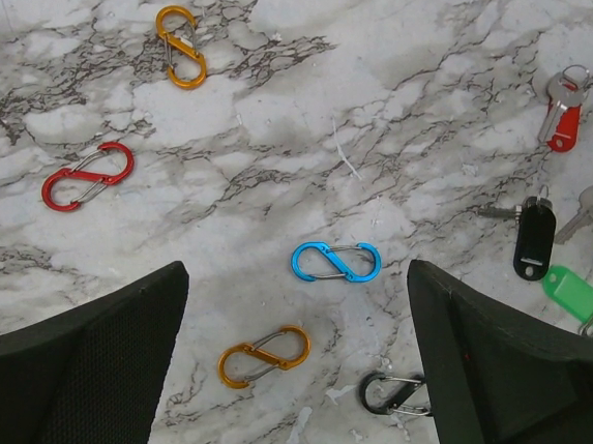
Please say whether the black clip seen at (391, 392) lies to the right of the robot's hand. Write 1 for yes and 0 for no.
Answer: 1
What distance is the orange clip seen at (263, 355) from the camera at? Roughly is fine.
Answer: 22 centimetres.
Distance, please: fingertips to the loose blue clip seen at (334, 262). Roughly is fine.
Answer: 8 centimetres.
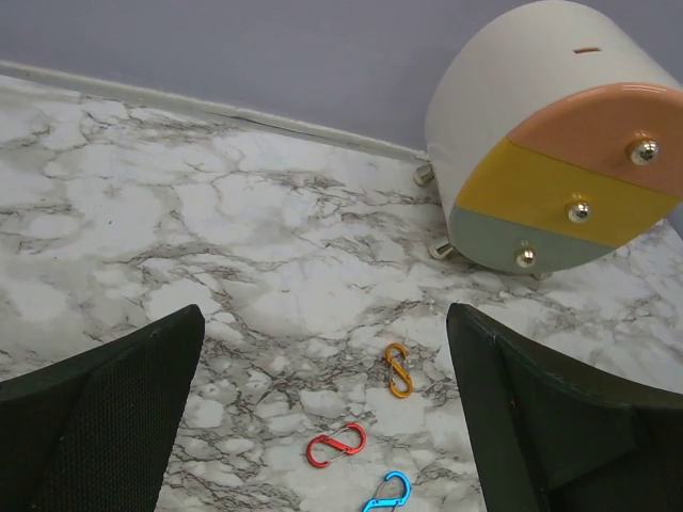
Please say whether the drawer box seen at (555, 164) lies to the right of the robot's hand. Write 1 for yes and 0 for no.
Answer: 1
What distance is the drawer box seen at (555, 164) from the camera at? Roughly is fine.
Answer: 36 centimetres.
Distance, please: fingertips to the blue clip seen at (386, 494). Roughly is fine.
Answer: 24 centimetres.
